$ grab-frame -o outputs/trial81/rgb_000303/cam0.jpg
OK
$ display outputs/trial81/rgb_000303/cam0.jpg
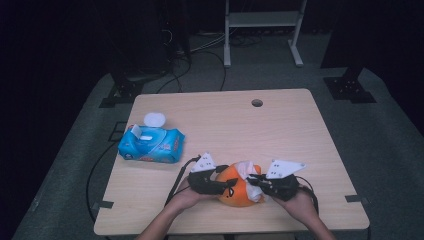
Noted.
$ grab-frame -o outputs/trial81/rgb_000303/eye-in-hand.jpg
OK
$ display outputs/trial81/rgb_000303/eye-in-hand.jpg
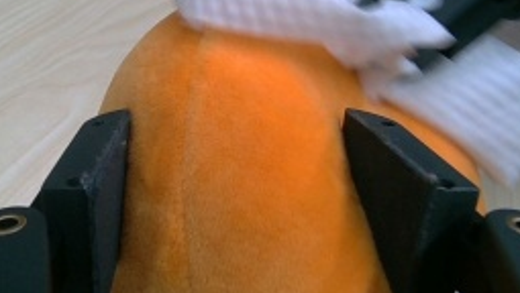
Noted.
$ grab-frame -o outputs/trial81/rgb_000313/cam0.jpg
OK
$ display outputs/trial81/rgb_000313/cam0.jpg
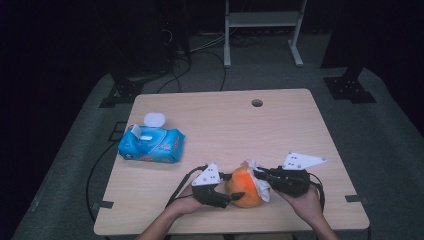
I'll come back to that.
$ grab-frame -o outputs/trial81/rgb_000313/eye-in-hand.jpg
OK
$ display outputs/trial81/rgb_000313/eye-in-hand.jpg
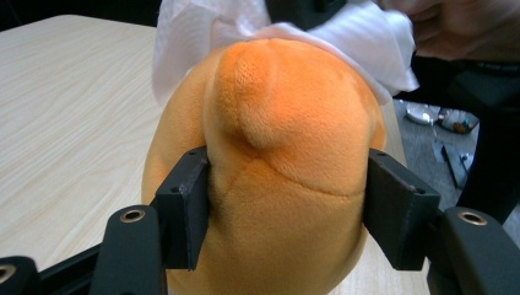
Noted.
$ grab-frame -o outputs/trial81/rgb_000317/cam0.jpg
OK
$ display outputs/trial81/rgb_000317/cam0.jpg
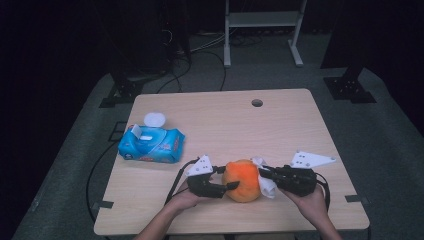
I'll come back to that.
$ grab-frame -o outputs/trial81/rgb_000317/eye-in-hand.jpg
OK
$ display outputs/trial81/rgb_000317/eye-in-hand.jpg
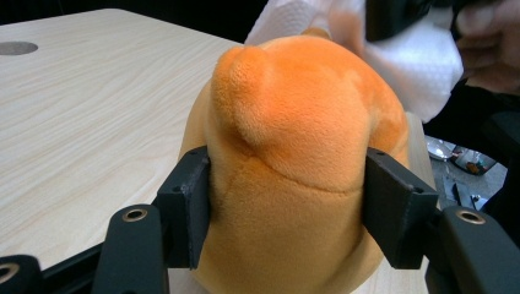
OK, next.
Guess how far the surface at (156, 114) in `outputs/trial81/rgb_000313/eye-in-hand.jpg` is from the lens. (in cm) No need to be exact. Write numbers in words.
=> Twenty-eight centimetres.
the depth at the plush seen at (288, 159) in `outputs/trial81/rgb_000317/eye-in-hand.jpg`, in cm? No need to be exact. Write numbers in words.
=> Seven centimetres.
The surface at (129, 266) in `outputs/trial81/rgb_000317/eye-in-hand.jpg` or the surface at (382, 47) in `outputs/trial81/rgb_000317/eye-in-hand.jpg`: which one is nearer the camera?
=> The surface at (129, 266) in `outputs/trial81/rgb_000317/eye-in-hand.jpg`.
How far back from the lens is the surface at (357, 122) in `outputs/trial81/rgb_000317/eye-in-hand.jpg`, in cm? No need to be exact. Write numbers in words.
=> Seven centimetres.
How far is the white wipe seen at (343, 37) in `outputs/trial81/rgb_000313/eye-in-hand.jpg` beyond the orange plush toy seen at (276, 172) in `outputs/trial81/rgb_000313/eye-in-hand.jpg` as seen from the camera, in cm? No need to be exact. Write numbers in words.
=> Four centimetres.
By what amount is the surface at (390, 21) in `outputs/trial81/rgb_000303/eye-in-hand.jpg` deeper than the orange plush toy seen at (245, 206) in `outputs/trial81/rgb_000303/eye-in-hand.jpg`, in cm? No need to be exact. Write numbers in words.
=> Three centimetres.
